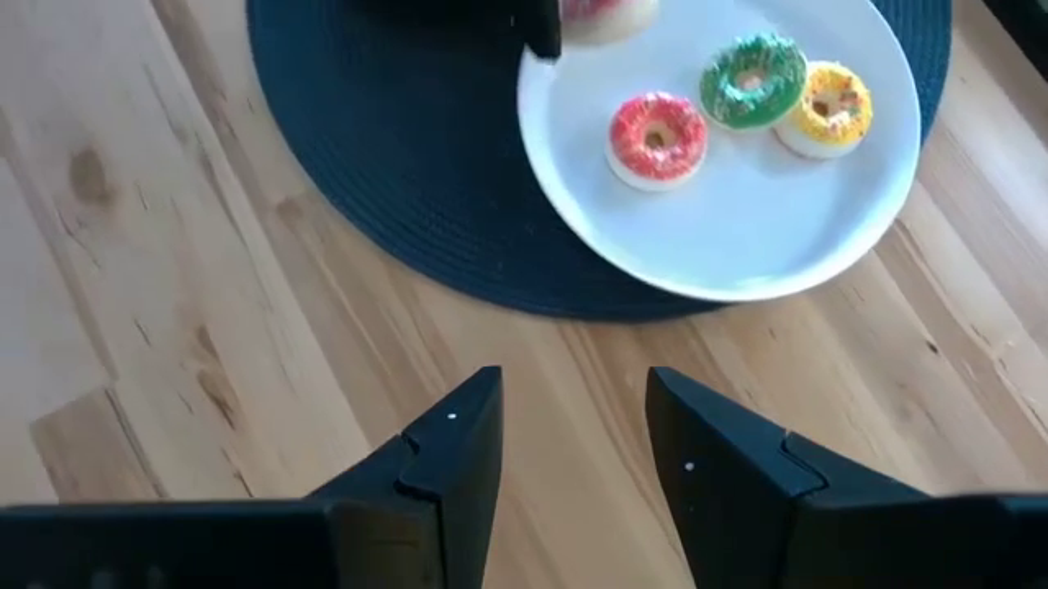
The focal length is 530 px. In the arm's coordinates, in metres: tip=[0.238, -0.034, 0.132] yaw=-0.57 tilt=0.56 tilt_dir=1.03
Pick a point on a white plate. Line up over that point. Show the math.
White plate: at (776, 218)
Going straight down, the gripper lands at: (563, 396)
Offset right in the image ≈ 0.107 m
Offset up in the image ≈ 0.087 m
Image right, in the arm's axes = (cos(yaw), sin(yaw)) = (cos(-0.57), sin(-0.57)) = (0.842, -0.540)
Image up, in the arm's axes = (-sin(yaw), cos(yaw)) = (0.540, 0.842)
Move = offset right × image right + offset up × image up = 0.107 × (0.842, -0.540) + 0.087 × (0.540, 0.842) = (0.137, 0.015) m
Target = tip + move = (0.238, -0.034) + (0.137, 0.015) = (0.375, -0.019) m
Length of the move = √(0.137² + 0.015²) = 0.138 m
Lined up already (within 0.02 m)? 0.138 ≥ 0.02, so no
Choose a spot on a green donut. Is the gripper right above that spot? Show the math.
Green donut: at (750, 87)
Going straight down, the gripper lands at: (563, 396)
Offset right in the image ≈ 0.089 m
Offset up in the image ≈ 0.144 m
Image right, in the arm's axes = (cos(yaw), sin(yaw)) = (cos(-0.57), sin(-0.57)) = (0.842, -0.540)
Image up, in the arm's axes = (-sin(yaw), cos(yaw)) = (0.540, 0.842)
Move = offset right × image right + offset up × image up = 0.089 × (0.842, -0.540) + 0.144 × (0.540, 0.842) = (0.153, 0.073) m
Target = tip + move = (0.238, -0.034) + (0.153, 0.073) = (0.391, 0.039) m
Length of the move = √(0.153² + 0.073²) = 0.170 m
Lined up (within 0.02 m)? 0.170 ≥ 0.02, so no
